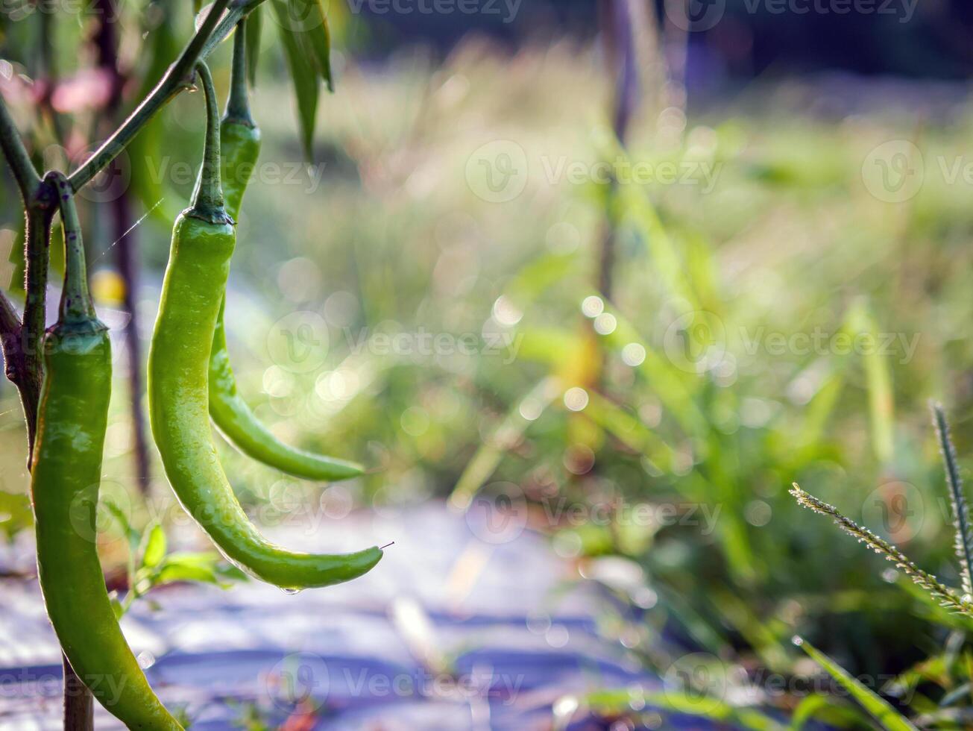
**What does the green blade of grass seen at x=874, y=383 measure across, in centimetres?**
1.1 centimetres or so.

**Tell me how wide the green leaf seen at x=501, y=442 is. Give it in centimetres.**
It's about 1.3 centimetres across.

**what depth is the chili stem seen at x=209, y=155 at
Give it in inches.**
Estimated at 12.3 inches.

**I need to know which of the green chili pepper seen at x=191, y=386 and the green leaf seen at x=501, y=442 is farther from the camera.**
My answer is the green leaf.

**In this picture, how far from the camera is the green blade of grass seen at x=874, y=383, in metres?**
Its depth is about 0.567 metres.

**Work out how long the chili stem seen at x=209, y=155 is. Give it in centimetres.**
4.2 centimetres.

